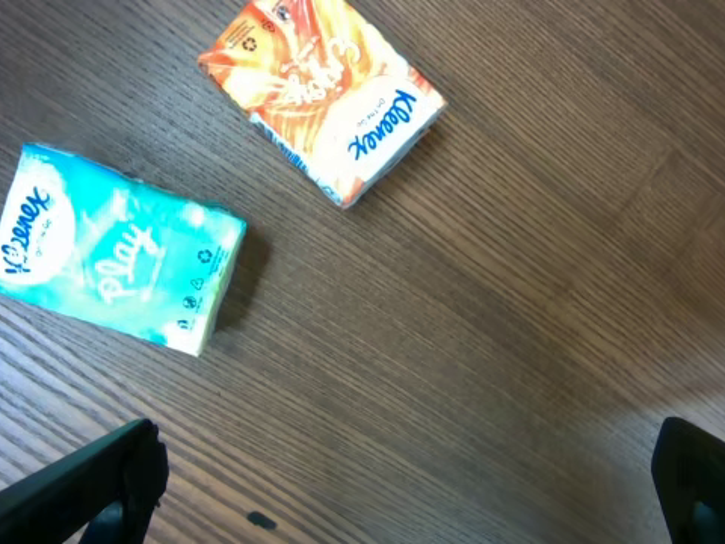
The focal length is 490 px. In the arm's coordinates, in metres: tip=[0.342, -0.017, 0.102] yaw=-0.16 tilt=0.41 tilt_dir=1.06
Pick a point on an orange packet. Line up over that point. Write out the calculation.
Orange packet: pixel (304, 62)
Where the gripper would land: (368, 332)
Error right in the picture: about -0.024 m
Error up in the picture: about 0.098 m
Picture right, in the arm's axes = (cos(yaw), sin(yaw)) = (cos(-0.16), sin(-0.16)) = (0.987, -0.159)
Picture up, in the arm's axes = (-sin(yaw), cos(yaw)) = (0.159, 0.987)
Move = error right * picture right + error up * picture up = -0.024 * (0.987, -0.159) + 0.098 * (0.159, 0.987) = (-0.008, 0.101) m
Goal = tip + move = (0.342, -0.017) + (-0.008, 0.101) = (0.334, 0.084) m
Distance to move = sqrt((-0.008)^2 + 0.101^2) = 0.101 m
Lined up before the move (within 0.02 m)? 0.101 >= 0.02, so no
